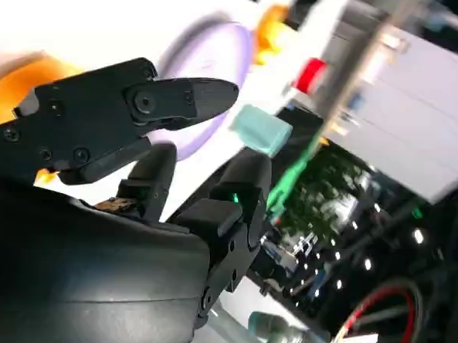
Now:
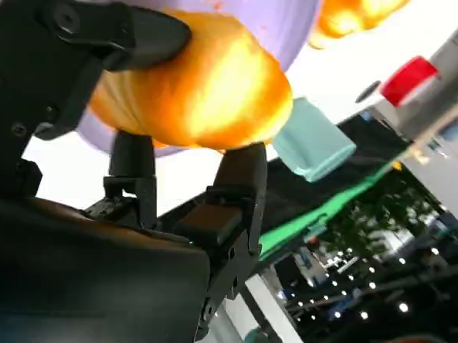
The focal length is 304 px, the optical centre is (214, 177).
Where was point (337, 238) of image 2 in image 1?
[295, 220]
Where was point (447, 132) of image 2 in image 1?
[352, 104]
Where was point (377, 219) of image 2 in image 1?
[322, 193]
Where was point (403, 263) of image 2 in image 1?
[355, 227]
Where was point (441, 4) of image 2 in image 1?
[312, 24]
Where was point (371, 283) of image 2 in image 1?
[336, 253]
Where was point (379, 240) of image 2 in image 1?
[330, 211]
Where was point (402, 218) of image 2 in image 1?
[342, 185]
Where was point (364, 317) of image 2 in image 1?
[339, 285]
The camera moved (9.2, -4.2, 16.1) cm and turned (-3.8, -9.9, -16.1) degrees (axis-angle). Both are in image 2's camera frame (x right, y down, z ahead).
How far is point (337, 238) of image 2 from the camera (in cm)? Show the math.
Match in image 1: (295, 220)
Lens distortion: small
With the camera's turn undone = (295, 220) rotated by (3.8, 9.9, 16.1) degrees = (339, 231)
Shift in y = 231 - 238 = -7 px, too small to triangulate
Estimated depth ≈ 386.0 cm
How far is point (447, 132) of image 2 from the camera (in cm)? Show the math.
Match in image 1: (352, 104)
Lens distortion: small
With the camera's turn undone = (352, 104) rotated by (3.8, 9.9, 16.1) degrees = (444, 128)
Shift in y = 128 - 132 = -4 px, too small to triangulate
Estimated depth ≈ 165.0 cm
